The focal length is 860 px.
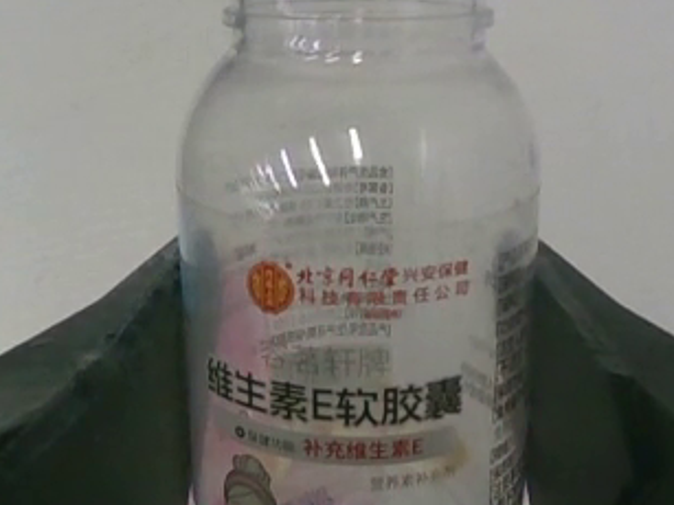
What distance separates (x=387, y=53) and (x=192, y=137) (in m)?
0.029

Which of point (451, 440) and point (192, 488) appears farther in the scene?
point (192, 488)

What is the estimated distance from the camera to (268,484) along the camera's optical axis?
0.366 feet

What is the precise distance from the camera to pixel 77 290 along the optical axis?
1.104 feet

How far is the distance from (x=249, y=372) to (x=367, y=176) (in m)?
0.029

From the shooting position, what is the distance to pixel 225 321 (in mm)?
108

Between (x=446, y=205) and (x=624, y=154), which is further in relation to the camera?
(x=624, y=154)

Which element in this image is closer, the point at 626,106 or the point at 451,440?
the point at 451,440

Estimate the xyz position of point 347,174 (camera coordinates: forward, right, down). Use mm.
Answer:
(97, 1, -9)

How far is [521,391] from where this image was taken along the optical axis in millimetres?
121

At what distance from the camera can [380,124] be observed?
0.097m

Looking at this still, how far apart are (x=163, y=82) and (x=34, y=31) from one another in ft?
0.207

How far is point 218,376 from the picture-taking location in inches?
4.39

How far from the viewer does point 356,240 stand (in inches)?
3.88

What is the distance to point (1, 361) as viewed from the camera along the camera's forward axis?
9.5 cm

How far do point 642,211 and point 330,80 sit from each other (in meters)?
0.280

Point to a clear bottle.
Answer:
(356, 433)

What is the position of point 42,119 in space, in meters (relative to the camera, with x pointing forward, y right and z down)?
(0.357, -0.123, -0.056)
